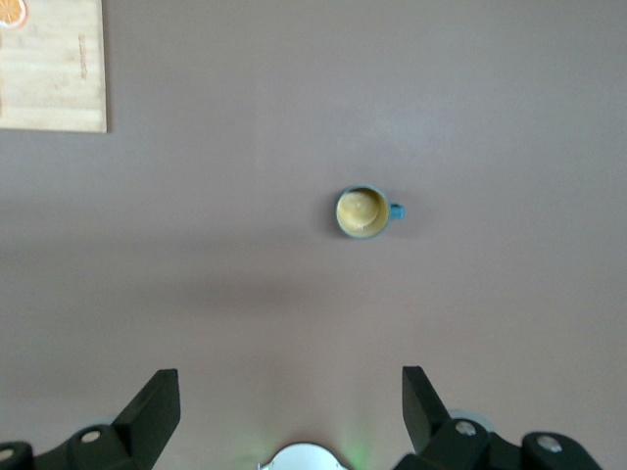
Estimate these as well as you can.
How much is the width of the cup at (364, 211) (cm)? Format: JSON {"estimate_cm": 9.2}
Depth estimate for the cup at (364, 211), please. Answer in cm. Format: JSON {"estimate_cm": 65.4}
